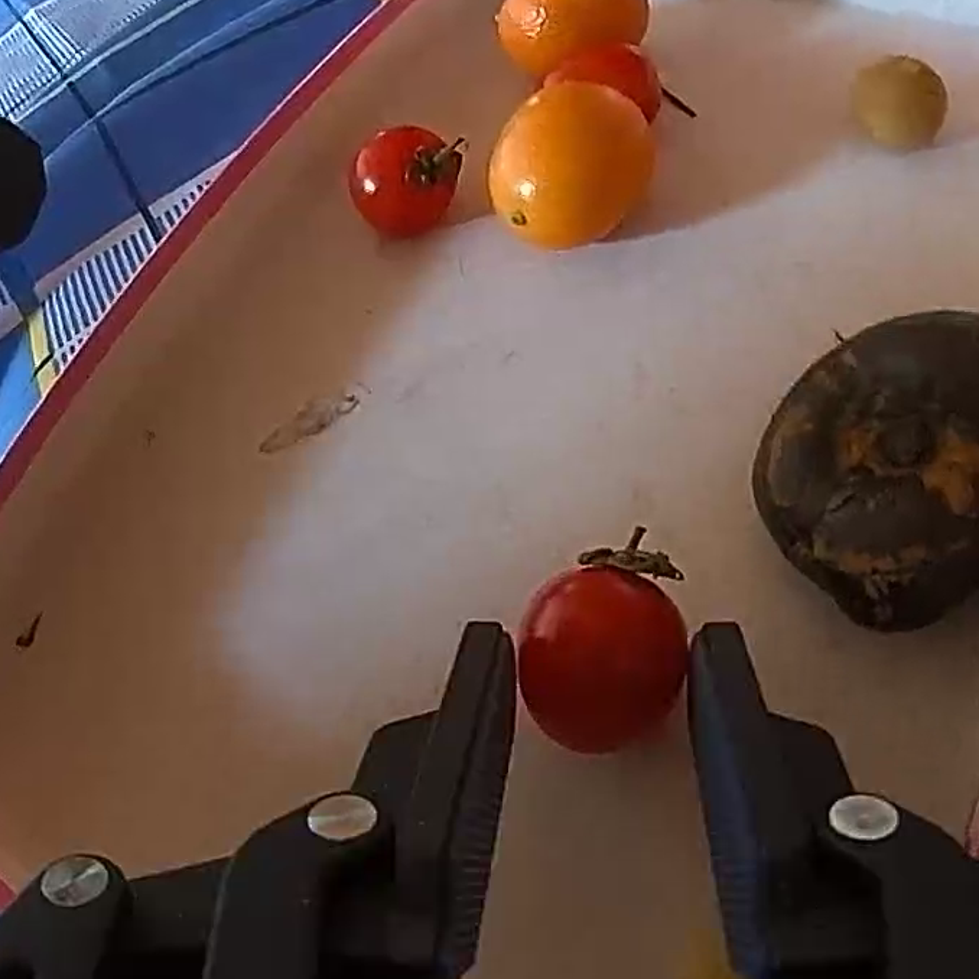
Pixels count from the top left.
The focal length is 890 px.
(1) If a flash went off at the camera, which object would its light reach last, the red tomato at <405, 169> or the dark lumpy fruit at <910, 455>?
[1] the red tomato
[2] the dark lumpy fruit
Solution: 1
(2) If the dark lumpy fruit at <910, 455> is ranked as more distant from the camera than the red tomato at <405, 169>, is that ranking wrong or correct?
[1] wrong
[2] correct
Solution: 1
(3) Which way would a fan aimed from the dark lumpy fruit at <910, 455> at the orange at <573, 156> push the air, left or right as seen by the camera?
[1] right
[2] left
Solution: 2
(4) If the orange at <573, 156> should be pushed away from the red tomato at <405, 169>, do the fingers go on its right or left side in the camera image?
[1] right
[2] left
Solution: 2
(5) From the camera's view, does putting your hand on the left side of the red tomato at <405, 169> and pushing move the red tomato at <405, 169> toward the dark lumpy fruit at <910, 455>?
[1] no
[2] yes
Solution: 2
